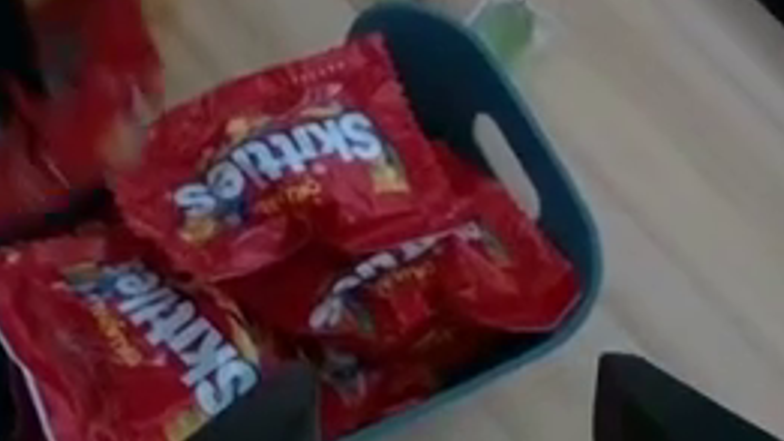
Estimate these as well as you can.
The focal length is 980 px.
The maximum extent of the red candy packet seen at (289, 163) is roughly 79 millimetres.
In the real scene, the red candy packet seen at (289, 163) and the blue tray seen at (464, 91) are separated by 58 millimetres, point to point.
